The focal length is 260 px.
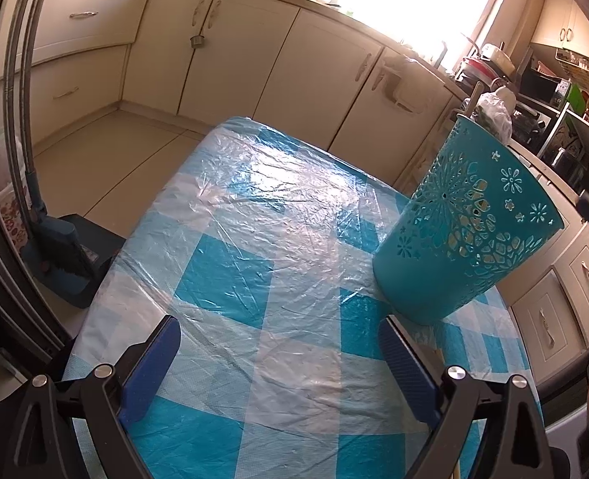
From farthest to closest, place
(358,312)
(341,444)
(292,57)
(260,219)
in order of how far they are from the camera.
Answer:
(292,57) > (260,219) > (358,312) > (341,444)

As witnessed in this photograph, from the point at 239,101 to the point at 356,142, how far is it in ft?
1.821

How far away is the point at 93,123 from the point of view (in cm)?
88.5

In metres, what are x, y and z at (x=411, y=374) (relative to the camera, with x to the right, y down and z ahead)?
(0.043, 0.049, 0.077)

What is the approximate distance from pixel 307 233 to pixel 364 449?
17.7 cm

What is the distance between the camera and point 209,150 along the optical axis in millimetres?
251

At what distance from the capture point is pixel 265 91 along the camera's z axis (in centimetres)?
97.7

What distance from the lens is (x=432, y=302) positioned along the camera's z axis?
0.621 feet

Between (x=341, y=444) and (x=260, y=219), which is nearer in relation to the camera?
(x=341, y=444)

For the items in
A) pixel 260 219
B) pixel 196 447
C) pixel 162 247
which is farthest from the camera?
pixel 260 219

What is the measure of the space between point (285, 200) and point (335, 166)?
0.143 metres

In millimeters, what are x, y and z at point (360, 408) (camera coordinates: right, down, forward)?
(43, 104, 132)

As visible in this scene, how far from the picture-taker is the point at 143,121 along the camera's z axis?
1.043m

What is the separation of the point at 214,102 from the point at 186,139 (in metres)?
0.220

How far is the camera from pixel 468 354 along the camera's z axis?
210 mm

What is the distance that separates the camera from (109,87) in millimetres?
843

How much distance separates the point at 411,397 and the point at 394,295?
5.65 inches

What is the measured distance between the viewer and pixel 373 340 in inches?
6.95

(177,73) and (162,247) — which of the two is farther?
(177,73)

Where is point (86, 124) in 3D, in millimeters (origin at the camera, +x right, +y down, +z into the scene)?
(-983, -570, 841)

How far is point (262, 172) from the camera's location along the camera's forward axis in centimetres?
26.3

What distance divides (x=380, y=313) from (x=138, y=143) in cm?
114.1
